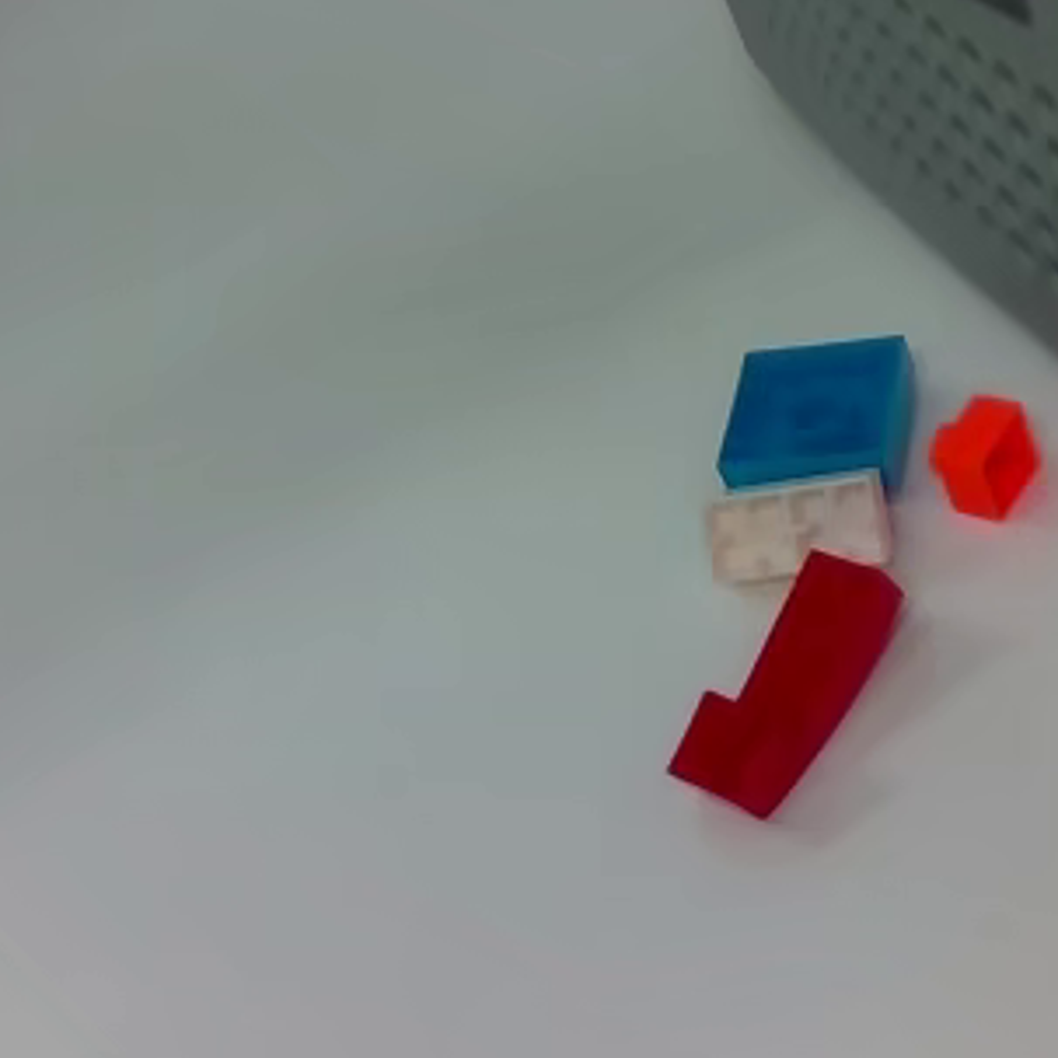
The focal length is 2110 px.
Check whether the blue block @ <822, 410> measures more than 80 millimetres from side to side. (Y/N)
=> N
